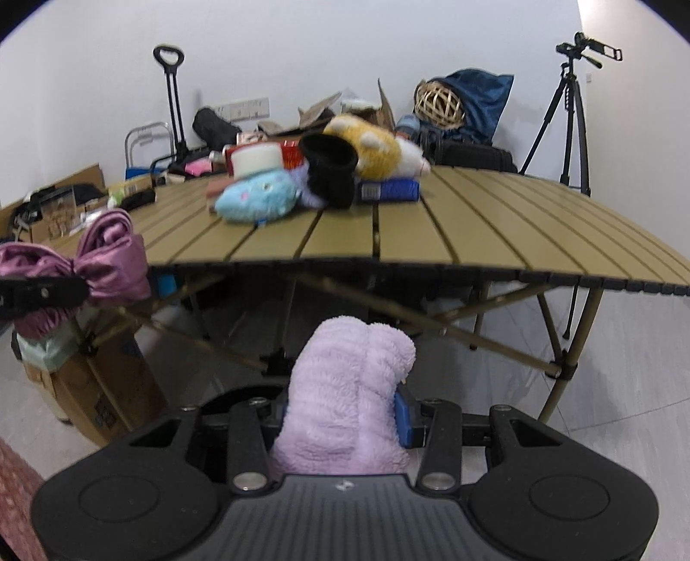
1. camera to the cardboard box near column 99, row 393 distance pls
a. 27.9 inches
b. 19.8 inches
c. 10.0 inches
d. 14.1 inches
b
2. Which is farther from the spot the photo was taken from, the surface at column 534, row 168 or the fluffy lilac cloth near column 349, row 389?
a. the surface at column 534, row 168
b. the fluffy lilac cloth near column 349, row 389
a
3. The cardboard box near column 99, row 393 from the fluffy lilac cloth near column 349, row 389, distance?
a. 10.9 inches
b. 26.2 inches
c. 16.9 inches
b
4. Estimate depth: the surface at column 598, row 354.
a. 31.3 inches
b. 17.8 inches
a
5. Find which of the surface at column 190, row 183 and the surface at column 371, row 463 lies farther from the camera.
a. the surface at column 371, row 463
b. the surface at column 190, row 183
b
